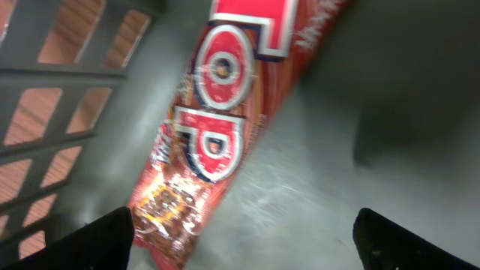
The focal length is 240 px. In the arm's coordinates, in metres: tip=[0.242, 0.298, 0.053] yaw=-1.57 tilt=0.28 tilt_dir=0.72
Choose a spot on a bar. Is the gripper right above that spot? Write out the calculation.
Bar: at (218, 127)
Going straight down, the gripper lands at: (252, 182)
Error right in the picture: about -0.013 m
Error up in the picture: about 0.033 m
Picture right, in the arm's axes = (cos(yaw), sin(yaw)) = (cos(-1.57), sin(-1.57)) = (0.001, -1.000)
Picture up, in the arm's axes = (-sin(yaw), cos(yaw)) = (1.000, 0.001)
Move = error right * picture right + error up * picture up = -0.013 * (0.001, -1.000) + 0.033 * (1.000, 0.001) = (0.033, 0.013) m
New position = tip + move = (0.242, 0.298) + (0.033, 0.013) = (0.275, 0.311) m
Length of the move = sqrt(0.033^2 + 0.013^2) = 0.035 m
Lined up (within 0.02 m)? 0.035 >= 0.02, so no
